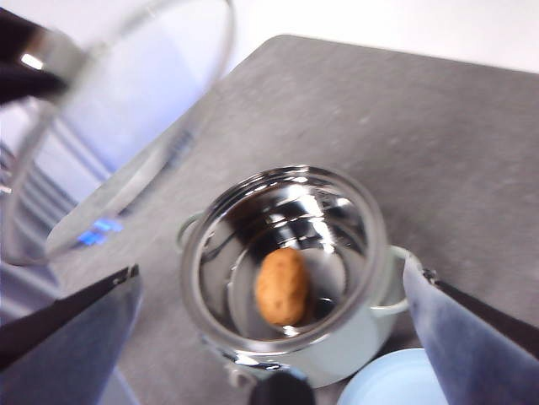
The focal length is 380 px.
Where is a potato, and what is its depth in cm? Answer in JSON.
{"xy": [281, 288], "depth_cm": 42.4}
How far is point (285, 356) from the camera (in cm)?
35.3
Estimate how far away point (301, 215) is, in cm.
51.1
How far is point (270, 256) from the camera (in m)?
0.455
